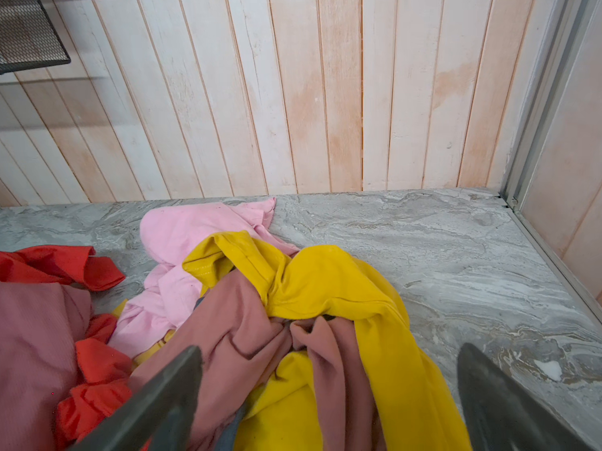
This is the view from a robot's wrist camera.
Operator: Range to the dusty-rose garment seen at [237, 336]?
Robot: 23.2 cm
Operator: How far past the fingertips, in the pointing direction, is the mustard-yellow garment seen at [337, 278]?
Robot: 13.7 cm
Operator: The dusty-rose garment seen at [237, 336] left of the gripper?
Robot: yes
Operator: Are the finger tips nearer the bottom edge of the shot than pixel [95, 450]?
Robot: no
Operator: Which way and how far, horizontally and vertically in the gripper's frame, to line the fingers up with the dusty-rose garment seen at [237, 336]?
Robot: left by 7.7 cm, down by 11.1 cm
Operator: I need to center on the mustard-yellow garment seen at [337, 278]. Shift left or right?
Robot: right
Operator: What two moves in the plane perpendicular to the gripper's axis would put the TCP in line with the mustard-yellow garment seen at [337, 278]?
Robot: right by 1.0 cm, down by 8.4 cm
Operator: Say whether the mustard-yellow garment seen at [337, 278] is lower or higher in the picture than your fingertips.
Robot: higher
